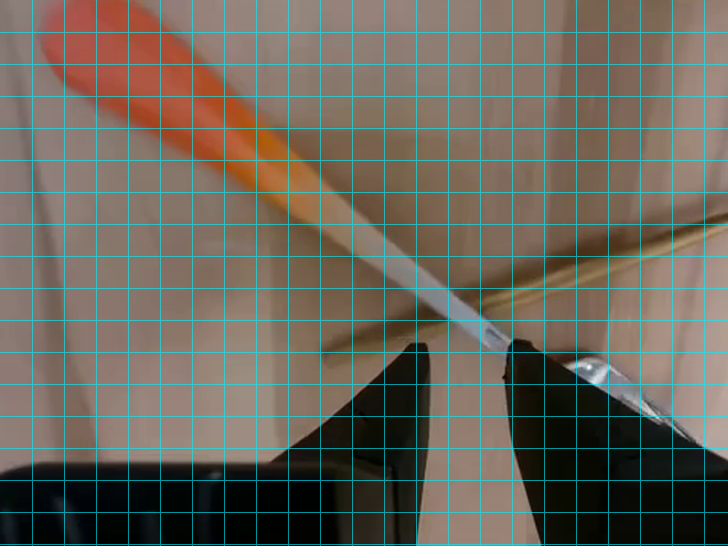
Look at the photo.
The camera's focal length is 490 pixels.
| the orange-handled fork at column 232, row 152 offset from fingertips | 0.052 m left, 0.044 m up, 0.012 m forward. |
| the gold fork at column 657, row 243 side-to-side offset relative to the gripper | 0.054 m right. |
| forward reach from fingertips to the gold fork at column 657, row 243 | 0.035 m. |
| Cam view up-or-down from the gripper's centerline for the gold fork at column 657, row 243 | Up. |
